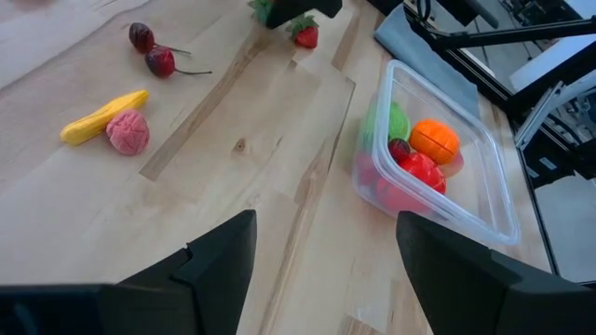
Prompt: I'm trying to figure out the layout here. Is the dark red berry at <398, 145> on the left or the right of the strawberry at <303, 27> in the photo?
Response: Right

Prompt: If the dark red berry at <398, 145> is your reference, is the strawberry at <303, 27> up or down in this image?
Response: Up

